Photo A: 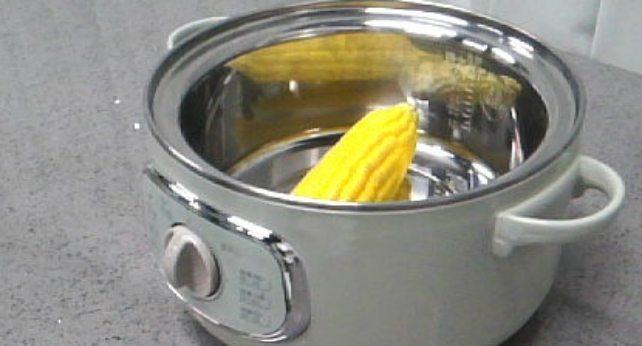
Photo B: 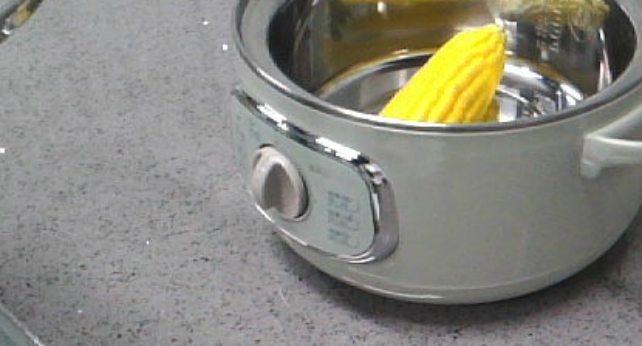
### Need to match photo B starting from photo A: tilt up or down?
down

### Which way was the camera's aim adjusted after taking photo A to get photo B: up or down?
down

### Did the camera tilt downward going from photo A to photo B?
yes

